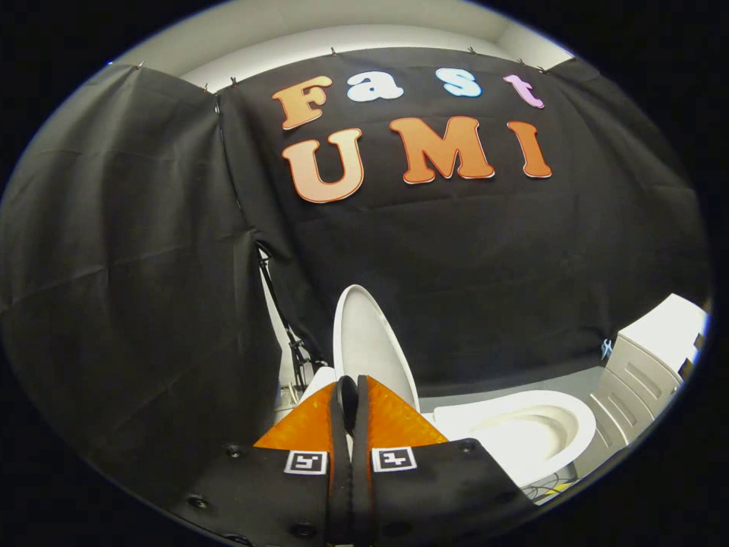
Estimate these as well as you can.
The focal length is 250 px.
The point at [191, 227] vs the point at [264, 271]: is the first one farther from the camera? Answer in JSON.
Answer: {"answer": false}
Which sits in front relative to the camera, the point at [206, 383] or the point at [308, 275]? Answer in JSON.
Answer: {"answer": "point at [206, 383]"}
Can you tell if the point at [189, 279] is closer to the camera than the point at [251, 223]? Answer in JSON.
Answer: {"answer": true}
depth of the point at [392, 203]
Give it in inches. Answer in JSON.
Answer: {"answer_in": 38.8}
